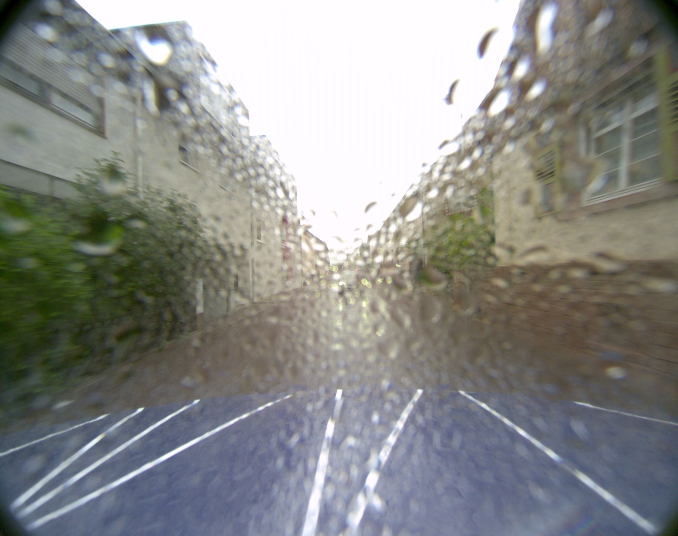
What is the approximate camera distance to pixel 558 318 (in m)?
3.89

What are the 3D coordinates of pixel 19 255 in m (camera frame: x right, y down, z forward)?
(-3.32, -0.16, 2.47)

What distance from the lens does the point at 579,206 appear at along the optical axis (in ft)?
11.9

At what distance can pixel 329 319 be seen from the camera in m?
8.09

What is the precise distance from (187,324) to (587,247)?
7.44m

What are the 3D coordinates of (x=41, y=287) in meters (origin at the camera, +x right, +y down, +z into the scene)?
(-3.24, 0.19, 2.59)

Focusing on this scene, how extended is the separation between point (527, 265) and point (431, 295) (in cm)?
869

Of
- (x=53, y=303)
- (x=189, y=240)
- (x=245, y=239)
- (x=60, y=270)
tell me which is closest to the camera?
(x=53, y=303)

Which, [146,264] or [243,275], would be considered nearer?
[146,264]

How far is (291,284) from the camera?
18.5 metres

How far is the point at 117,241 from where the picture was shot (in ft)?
13.2

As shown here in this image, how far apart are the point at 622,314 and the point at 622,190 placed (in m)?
1.61

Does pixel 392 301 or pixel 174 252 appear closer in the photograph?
pixel 174 252

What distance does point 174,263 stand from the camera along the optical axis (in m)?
5.00

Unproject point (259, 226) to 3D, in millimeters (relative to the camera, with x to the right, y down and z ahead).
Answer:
(-4667, -2518, 13711)

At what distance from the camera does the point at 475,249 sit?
5.89 meters

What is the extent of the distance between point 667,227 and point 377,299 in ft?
33.8

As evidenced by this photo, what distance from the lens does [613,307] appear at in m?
3.13

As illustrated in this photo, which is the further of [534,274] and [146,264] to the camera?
[534,274]

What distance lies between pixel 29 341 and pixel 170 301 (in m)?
2.48

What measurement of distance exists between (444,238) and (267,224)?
9.68 metres

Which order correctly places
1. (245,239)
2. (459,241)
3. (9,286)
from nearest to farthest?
(9,286), (459,241), (245,239)

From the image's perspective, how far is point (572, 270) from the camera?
12.1 ft
